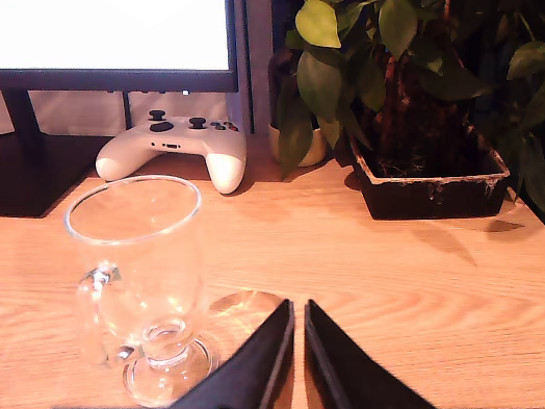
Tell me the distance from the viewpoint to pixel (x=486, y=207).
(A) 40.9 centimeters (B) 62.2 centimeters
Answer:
(A)
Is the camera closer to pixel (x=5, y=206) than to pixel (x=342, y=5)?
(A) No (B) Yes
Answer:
(A)
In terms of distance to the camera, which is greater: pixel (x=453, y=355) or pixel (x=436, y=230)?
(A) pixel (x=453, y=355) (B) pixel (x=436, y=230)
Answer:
(B)
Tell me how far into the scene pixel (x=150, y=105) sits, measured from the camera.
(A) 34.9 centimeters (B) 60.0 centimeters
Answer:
(B)
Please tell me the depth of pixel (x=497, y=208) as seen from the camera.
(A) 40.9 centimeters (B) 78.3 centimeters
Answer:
(A)
